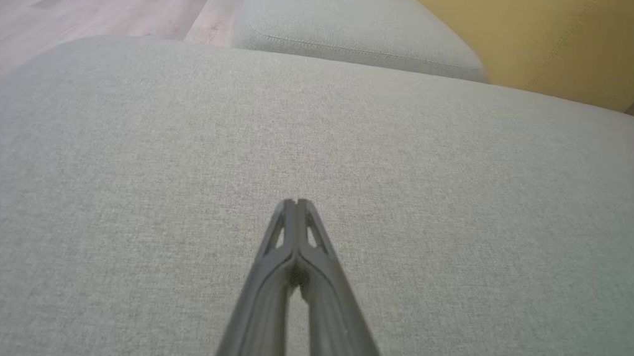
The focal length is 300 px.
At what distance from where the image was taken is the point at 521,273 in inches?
8.69

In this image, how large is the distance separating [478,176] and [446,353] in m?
0.164

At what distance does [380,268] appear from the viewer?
0.655 ft

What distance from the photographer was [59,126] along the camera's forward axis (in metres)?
0.232

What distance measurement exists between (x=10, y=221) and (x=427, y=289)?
26.6 cm

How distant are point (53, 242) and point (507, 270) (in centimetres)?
29.7

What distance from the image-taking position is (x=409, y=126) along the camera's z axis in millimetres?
320

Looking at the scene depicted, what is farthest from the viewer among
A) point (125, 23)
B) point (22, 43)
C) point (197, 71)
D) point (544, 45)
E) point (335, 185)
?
point (125, 23)

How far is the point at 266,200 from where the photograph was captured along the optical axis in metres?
0.217

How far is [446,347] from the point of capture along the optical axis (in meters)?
0.178

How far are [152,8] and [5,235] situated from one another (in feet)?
5.603

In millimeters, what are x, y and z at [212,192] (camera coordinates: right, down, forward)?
(-75, 11, 212)

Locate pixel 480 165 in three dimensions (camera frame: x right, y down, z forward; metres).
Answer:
(0.153, -0.011, 0.295)

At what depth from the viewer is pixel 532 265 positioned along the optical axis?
0.747 ft

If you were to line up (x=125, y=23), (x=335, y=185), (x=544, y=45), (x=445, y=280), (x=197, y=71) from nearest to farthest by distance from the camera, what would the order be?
(x=445, y=280) → (x=335, y=185) → (x=197, y=71) → (x=544, y=45) → (x=125, y=23)

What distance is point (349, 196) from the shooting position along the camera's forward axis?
236mm

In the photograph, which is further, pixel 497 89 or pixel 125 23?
pixel 125 23

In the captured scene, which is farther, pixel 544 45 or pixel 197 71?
pixel 544 45

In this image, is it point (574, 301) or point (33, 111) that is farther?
point (33, 111)

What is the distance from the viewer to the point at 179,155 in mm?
231

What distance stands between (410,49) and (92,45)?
561 mm

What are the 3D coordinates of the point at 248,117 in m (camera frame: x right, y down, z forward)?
(-0.064, -0.057, 0.281)

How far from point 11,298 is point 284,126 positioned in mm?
221
